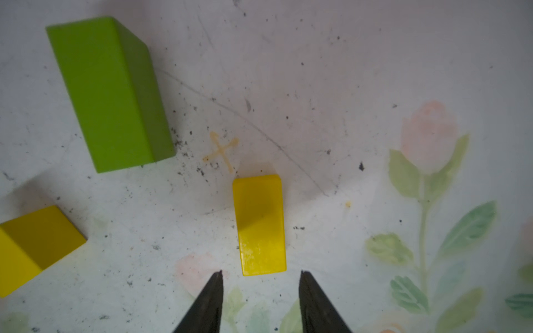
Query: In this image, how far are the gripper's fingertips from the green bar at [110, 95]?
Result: 110 mm
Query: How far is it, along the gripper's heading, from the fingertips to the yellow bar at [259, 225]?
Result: 29 mm
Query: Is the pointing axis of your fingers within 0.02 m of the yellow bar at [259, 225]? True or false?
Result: True
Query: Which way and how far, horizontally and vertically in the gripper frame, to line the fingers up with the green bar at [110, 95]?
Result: Left 69 mm and up 80 mm
